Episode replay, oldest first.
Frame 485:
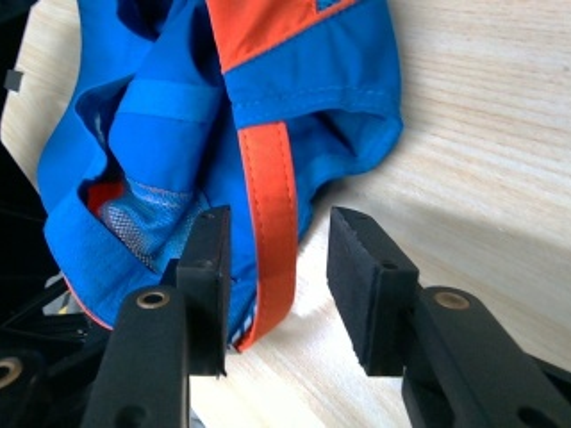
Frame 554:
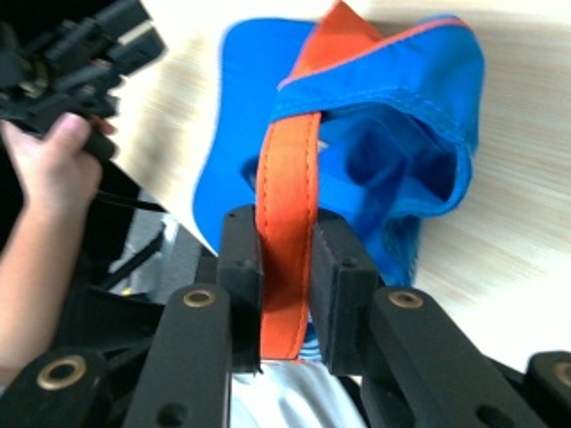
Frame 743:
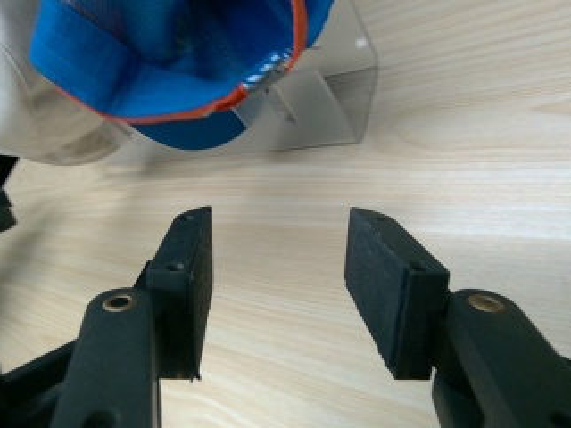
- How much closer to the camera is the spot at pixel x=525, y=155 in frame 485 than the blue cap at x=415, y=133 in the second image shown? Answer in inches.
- 3.5 inches
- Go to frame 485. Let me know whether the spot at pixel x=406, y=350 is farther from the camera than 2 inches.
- Yes
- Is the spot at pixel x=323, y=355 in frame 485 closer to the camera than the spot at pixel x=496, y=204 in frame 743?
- Yes
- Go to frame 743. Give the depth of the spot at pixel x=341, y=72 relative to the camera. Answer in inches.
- Roughly 11.1 inches
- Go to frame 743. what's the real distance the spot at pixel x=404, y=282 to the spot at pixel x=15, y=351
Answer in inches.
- Roughly 15.7 inches
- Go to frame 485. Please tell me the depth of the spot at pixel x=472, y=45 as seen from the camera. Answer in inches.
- Roughly 4.6 inches
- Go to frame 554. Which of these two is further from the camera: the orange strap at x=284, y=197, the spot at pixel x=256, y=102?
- The spot at pixel x=256, y=102
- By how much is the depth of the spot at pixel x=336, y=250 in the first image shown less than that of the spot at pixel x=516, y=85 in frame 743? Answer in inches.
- 4.5 inches
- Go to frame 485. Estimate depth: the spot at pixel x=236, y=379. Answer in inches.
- Roughly 6.1 inches
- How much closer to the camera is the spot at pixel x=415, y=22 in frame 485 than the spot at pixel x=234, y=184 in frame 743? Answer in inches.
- 6.4 inches
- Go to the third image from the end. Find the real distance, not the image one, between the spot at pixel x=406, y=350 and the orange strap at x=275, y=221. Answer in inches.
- Roughly 2.0 inches
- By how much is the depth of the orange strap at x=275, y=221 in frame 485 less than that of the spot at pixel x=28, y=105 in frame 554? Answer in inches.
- 6.0 inches
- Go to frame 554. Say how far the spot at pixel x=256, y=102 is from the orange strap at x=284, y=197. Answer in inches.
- Roughly 7.6 inches
